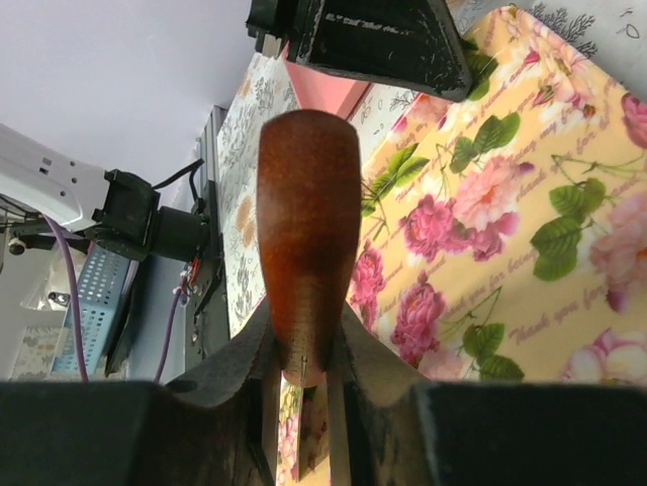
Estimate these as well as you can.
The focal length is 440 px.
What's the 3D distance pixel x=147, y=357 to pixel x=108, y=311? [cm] 16.7 centimetres.
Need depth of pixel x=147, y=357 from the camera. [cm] 71.6 centimetres.
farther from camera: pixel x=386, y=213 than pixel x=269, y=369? Yes.
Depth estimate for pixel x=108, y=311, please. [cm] 81.9 centimetres.
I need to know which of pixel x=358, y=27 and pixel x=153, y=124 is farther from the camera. Pixel x=153, y=124.
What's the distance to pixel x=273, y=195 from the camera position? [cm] 6.1 centimetres.
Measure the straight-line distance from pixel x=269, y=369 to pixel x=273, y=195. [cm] 4.2 centimetres.
